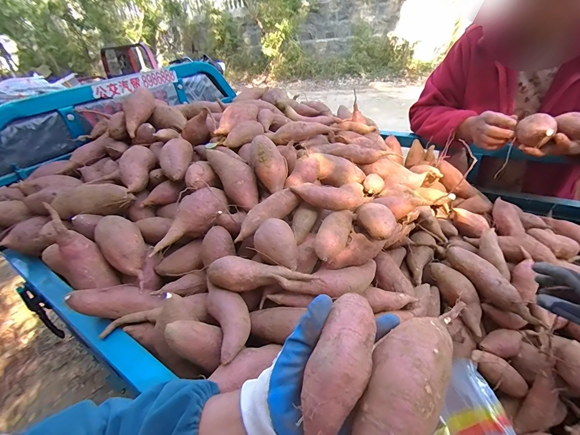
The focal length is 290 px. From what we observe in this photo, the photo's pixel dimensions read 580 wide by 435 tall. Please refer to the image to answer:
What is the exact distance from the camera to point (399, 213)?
1.698ft

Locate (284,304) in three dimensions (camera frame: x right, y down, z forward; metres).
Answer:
(-0.009, 0.132, 0.440)

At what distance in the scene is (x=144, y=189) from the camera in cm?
62.4

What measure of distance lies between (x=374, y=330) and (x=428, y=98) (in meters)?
0.880

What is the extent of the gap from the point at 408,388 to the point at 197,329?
0.257m

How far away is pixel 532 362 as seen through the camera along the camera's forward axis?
1.709ft

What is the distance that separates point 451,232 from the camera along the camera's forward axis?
698 mm

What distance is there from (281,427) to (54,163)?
891mm

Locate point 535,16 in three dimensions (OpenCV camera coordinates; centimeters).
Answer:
(61.7, -50.7, 72.9)

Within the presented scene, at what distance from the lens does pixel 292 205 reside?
0.525 metres

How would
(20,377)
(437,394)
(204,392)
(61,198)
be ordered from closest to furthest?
(437,394), (204,392), (61,198), (20,377)

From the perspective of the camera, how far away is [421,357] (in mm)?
251

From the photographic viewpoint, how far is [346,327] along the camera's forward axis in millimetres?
265

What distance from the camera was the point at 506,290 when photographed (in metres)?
0.545

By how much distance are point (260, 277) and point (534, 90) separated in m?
0.901

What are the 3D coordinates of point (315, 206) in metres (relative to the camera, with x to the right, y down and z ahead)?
(0.045, -0.020, 0.517)

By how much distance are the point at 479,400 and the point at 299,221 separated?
15.86 inches

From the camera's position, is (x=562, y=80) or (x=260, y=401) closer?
(x=260, y=401)

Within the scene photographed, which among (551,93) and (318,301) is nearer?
(318,301)

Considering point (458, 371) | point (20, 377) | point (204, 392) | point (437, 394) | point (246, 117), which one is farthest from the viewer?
point (20, 377)

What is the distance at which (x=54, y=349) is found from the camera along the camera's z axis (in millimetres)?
1733

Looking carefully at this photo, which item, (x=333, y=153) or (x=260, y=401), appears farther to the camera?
(x=333, y=153)

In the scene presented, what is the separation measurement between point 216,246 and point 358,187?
1.034ft
